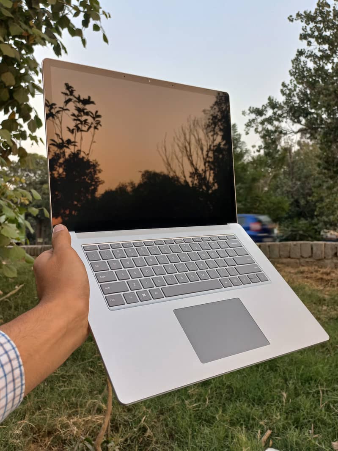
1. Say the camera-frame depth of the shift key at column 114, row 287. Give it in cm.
From where the picture was taken, the shift key at column 114, row 287 is about 61.0 centimetres away.
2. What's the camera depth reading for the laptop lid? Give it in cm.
The distance from the camera to the laptop lid is 76.1 centimetres.
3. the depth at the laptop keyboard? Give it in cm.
Looking through the camera, the laptop keyboard is about 67.0 centimetres away.
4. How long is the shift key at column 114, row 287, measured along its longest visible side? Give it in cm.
A ruler laid along the shift key at column 114, row 287 would read about 3.4 centimetres.
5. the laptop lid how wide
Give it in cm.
The true width of the laptop lid is 32.4 centimetres.
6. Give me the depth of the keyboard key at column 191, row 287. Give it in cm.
As far as I can tell, the keyboard key at column 191, row 287 is 64.8 centimetres from the camera.
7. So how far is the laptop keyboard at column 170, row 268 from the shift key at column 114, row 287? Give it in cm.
Between the laptop keyboard at column 170, row 268 and the shift key at column 114, row 287, the distance is 9.7 centimetres.
